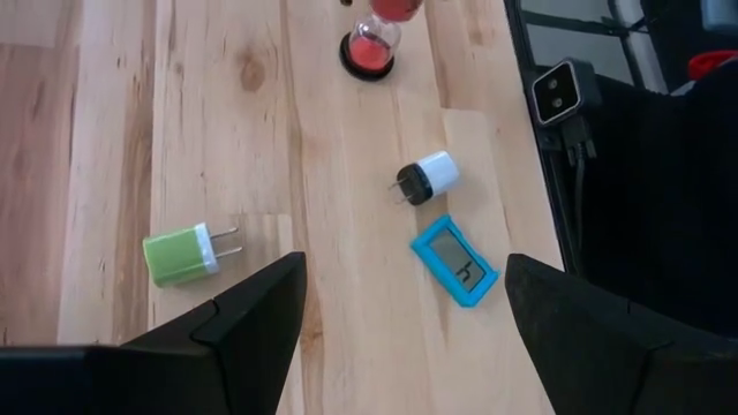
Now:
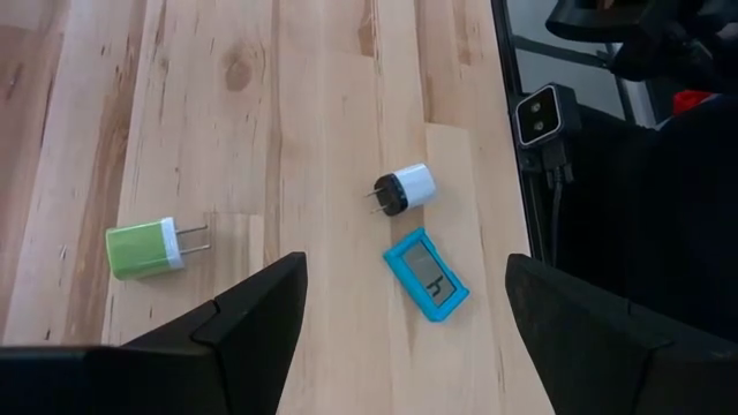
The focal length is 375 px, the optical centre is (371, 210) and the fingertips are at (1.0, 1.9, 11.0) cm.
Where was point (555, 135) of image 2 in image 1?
[574, 111]
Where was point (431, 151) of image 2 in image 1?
[450, 137]
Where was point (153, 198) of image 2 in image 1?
[183, 205]
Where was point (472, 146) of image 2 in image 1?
[490, 129]
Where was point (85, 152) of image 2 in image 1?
[113, 166]
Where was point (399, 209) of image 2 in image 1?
[424, 198]
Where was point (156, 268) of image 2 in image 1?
[194, 274]
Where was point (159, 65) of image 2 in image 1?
[175, 71]
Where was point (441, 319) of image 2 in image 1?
[472, 304]
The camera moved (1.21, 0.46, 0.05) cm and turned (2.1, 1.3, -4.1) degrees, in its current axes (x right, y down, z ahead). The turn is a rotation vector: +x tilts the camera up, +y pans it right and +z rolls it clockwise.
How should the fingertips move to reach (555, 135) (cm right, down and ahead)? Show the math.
Same point in image 1: (574, 111)
Lens distortion: small, but the parallax is too slight for a reliable depth
Depth by eye ~ 31.4 cm
Right of the camera ~ 15.5 cm
Down from the camera ~ -6.4 cm
From the fingertips = (right, down, depth) - fingertips = (15.5, -6.4, 31.4) - (1.0, 1.9, 11.0) = (14.5, -8.3, 20.4) cm
Between the fingers? no
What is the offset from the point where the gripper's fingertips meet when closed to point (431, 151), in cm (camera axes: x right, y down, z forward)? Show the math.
Same point in image 1: (450, 137)
Lens distortion: small
With the camera's turn undone = (450, 137) rotated by (-2.1, -1.3, 4.1) degrees = (445, 157)
Disparity in x = 445 - 431 = 14 px
Pixels from centre = 445 - 371 = 74 px
Depth = (focal length * move right - pixels from centre * move ahead) / disparity = (375 * 1.21 - 74 * 0.05) / 14 = (453.75 - 3.7) / 14 = 450.05 / 14 = 32.1 cm
Right of the camera = (x - centre x) * depth / focal length = (431 - 371) * 32.1 / 375 = 5.1 cm
Down from the camera = (y - centre y) * depth / focal length = (151 - 210) * 32.1 / 375 = -5.1 cm
From the fingertips = (right, down, depth) - fingertips = (5.1, -5.1, 32.1) - (1.0, 1.9, 11.0) = (4.1, -7.0, 21.1) cm
Between the fingers? no
